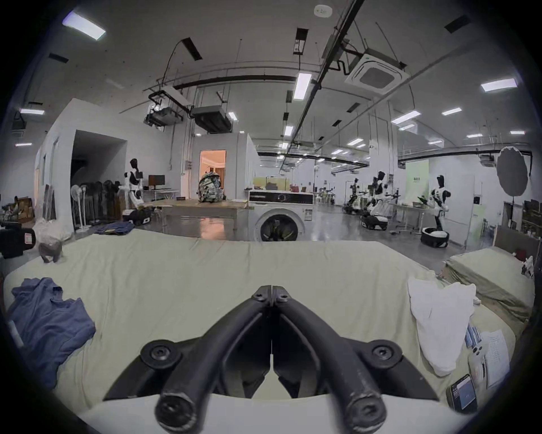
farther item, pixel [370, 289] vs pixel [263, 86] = pixel [263, 86]
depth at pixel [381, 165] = 17.4ft
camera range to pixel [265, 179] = 25.3ft
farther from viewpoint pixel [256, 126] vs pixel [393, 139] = pixel [256, 126]
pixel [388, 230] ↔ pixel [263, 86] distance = 22.5ft
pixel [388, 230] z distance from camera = 11.9ft
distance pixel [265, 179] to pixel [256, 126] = 9.8ft
